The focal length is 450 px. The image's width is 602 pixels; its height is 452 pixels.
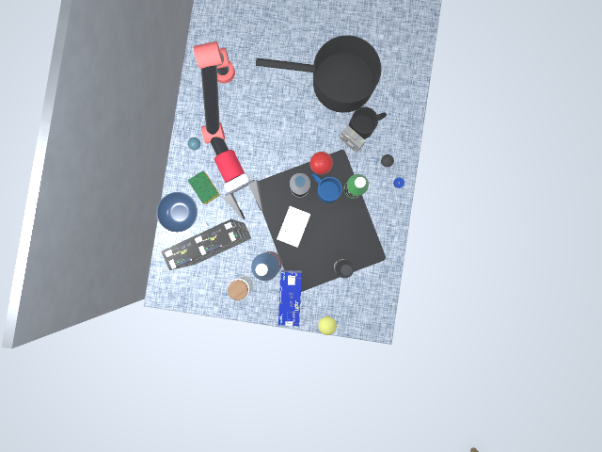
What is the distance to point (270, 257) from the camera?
3.980 feet

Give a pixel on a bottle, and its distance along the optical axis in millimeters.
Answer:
(299,185), 1273 millimeters

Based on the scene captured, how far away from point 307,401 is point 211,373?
1.486ft

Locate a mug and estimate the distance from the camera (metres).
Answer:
(365, 121), 1.426 metres

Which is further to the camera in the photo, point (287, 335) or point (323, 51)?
point (287, 335)

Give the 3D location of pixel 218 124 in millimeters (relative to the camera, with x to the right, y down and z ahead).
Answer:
(-236, -290, 1290)

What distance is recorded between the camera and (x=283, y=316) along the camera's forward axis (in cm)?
131.4

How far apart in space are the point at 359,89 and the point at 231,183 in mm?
507

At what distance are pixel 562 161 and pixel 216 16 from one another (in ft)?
5.41

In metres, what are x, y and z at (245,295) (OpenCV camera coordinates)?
(-0.159, 0.196, 1.276)

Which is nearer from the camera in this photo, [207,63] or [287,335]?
[207,63]

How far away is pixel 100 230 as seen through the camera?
3.811 feet

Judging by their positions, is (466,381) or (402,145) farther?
(466,381)

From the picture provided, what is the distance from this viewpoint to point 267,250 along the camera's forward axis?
4.650 feet

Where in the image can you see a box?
[352,138]

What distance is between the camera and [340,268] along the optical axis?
4.257 feet

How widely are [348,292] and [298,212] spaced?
0.34 metres

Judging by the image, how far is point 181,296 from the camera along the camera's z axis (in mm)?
1413

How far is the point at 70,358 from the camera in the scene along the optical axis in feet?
6.71

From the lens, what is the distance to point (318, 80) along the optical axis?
143.1 centimetres
